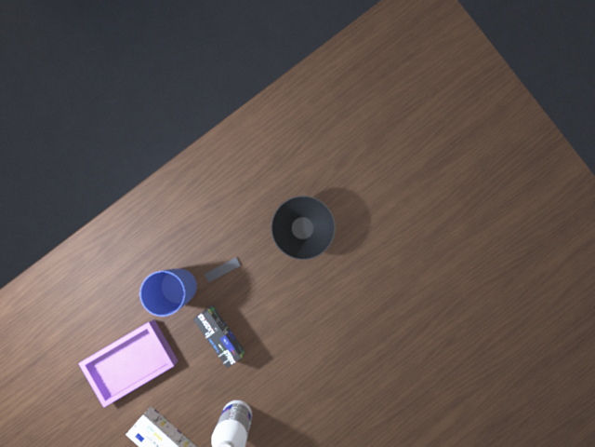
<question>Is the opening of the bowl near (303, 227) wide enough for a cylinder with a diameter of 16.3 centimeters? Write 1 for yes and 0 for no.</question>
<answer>0</answer>
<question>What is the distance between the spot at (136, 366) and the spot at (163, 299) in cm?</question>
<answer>about 13.7 centimeters</answer>
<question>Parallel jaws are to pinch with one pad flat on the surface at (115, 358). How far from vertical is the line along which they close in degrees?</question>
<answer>about 0°</answer>
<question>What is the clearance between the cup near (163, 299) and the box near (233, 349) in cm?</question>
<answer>about 2.8 centimeters</answer>
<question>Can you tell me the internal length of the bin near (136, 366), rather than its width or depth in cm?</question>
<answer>about 13.0 centimeters</answer>
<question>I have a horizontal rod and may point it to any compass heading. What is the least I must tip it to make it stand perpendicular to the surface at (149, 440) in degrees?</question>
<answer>about 90°</answer>
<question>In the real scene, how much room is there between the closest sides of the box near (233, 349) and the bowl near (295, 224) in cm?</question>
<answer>about 16.5 centimeters</answer>
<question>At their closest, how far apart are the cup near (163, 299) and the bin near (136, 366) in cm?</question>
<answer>about 4.2 centimeters</answer>
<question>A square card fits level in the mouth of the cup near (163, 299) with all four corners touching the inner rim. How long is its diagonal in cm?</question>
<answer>about 7.1 centimeters</answer>
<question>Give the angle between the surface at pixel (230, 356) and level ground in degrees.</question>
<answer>about 0°</answer>
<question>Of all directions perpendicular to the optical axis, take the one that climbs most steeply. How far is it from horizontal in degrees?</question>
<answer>about 1°</answer>
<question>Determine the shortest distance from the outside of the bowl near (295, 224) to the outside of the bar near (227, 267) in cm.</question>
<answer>about 9.1 centimeters</answer>
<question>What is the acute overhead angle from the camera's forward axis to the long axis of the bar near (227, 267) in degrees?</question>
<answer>about 61°</answer>
